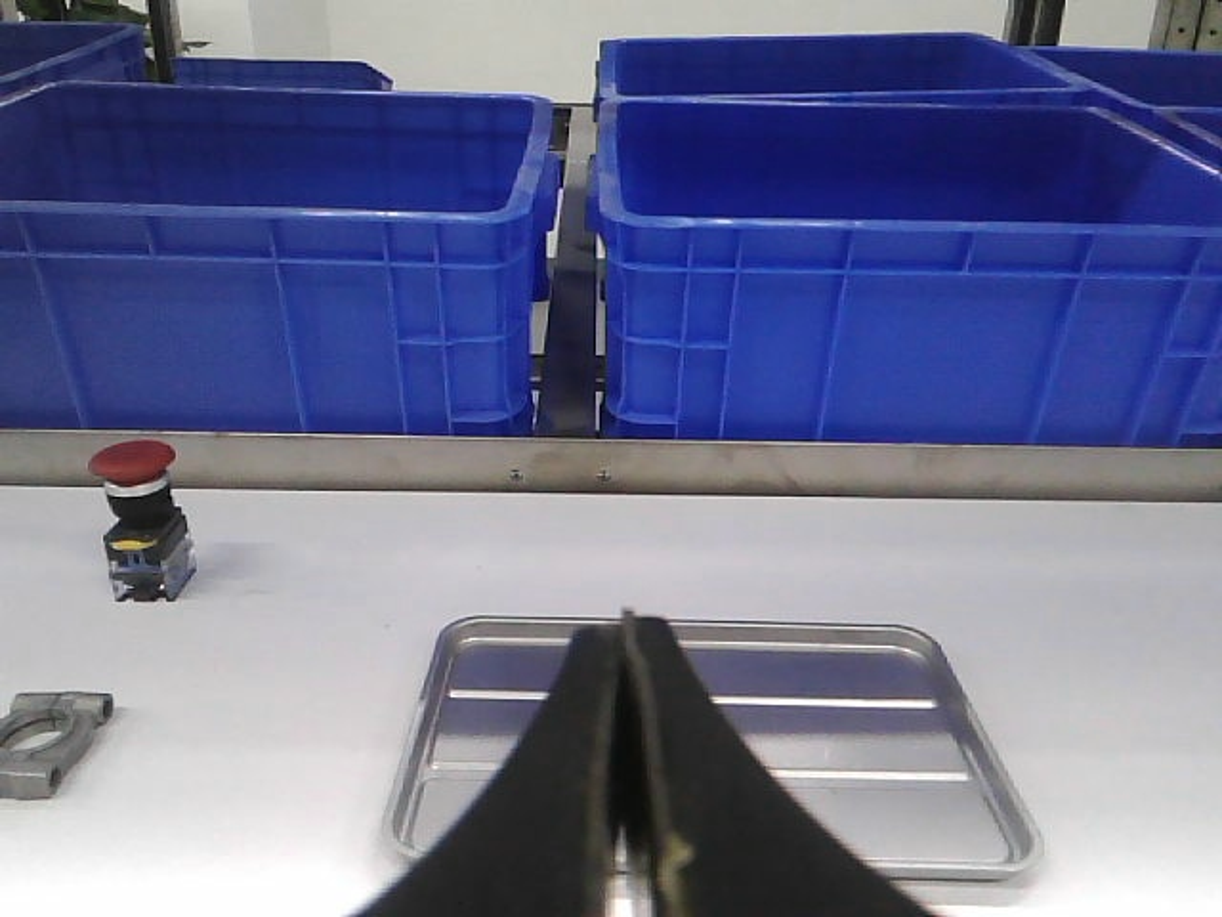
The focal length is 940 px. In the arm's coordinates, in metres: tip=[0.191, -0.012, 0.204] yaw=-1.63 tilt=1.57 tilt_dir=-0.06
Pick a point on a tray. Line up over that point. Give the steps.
Tray: pixel (854, 711)
Going straight down, the gripper lands: below the image
Offset right in the image: about 0.107 m
Offset up in the image: about 0.246 m
Image right, in the arm's axes = (cos(yaw), sin(yaw)) = (cos(-1.63), sin(-1.63)) = (-0.059, -0.998)
Image up, in the arm's axes = (-sin(yaw), cos(yaw)) = (0.998, -0.059)
Move = offset right * image right + offset up * image up = 0.107 * (-0.059, -0.998) + 0.246 * (0.998, -0.059) = (0.239, -0.121) m
Goal = tip + move = (0.191, -0.012) + (0.239, -0.121) = (0.430, -0.133) m
Distance to move = sqrt(0.239^2 + (-0.121)^2) = 0.268 m
Lined up already (within 0.02 m)? 0.268 >= 0.02, so no
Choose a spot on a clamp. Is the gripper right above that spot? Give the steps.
Clamp: pixel (31, 772)
Going straight down, the gripper lands: below the image
Offset right in the image: about -0.218 m
Offset up in the image: about 0.190 m
Image right, in the arm's axes = (cos(yaw), sin(yaw)) = (cos(-1.63), sin(-1.63)) = (-0.059, -0.998)
Image up, in the arm's axes = (-sin(yaw), cos(yaw)) = (0.998, -0.059)
Move = offset right * image right + offset up * image up = -0.218 * (-0.059, -0.998) + 0.190 * (0.998, -0.059) = (0.202, 0.206) m
Goal = tip + move = (0.191, -0.012) + (0.202, 0.206) = (0.393, 0.194) m
Distance to move = sqrt(0.202^2 + 0.206^2) = 0.289 m
Lined up (within 0.02 m)? 0.289 >= 0.02, so no
